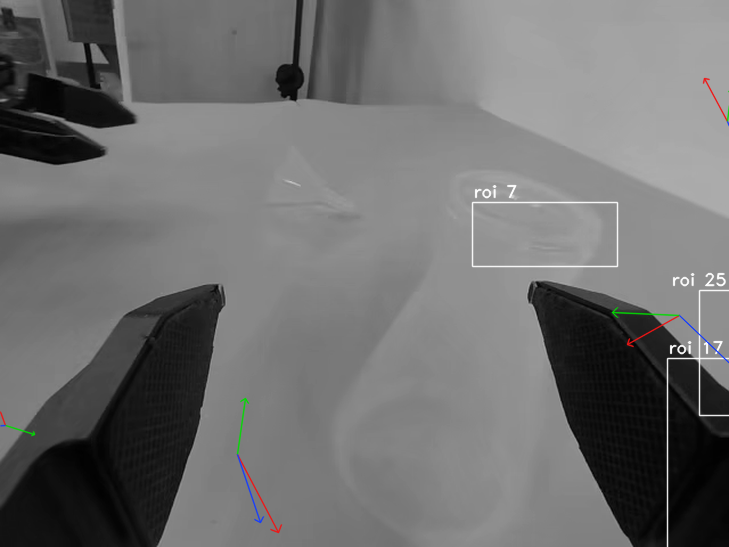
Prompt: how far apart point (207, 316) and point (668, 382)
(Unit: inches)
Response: 3.2 in

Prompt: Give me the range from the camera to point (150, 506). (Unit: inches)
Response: 2.6 in

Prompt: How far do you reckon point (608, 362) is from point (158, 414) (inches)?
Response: 2.8 in

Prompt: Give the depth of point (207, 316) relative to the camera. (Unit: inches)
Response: 3.6 in

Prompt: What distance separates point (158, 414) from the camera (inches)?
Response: 2.7 in

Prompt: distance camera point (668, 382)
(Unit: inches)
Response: 2.4 in

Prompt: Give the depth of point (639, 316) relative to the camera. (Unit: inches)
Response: 2.9 in

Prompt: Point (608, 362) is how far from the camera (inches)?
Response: 2.8 in

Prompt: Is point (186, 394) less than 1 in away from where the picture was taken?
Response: no

